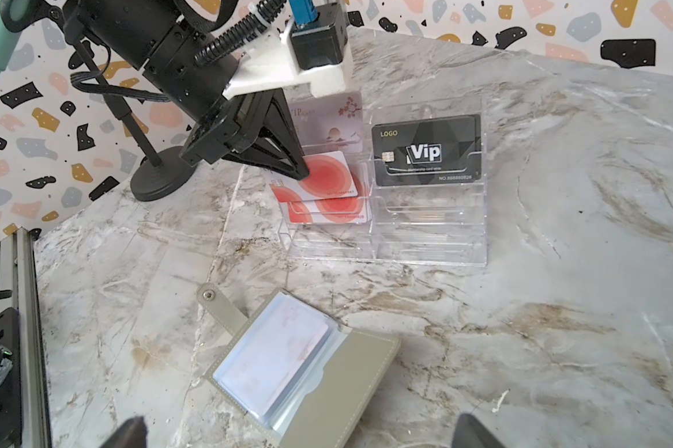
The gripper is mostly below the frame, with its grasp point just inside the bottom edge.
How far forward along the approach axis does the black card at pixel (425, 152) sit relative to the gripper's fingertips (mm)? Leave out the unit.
248
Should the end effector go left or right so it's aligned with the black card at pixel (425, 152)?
right
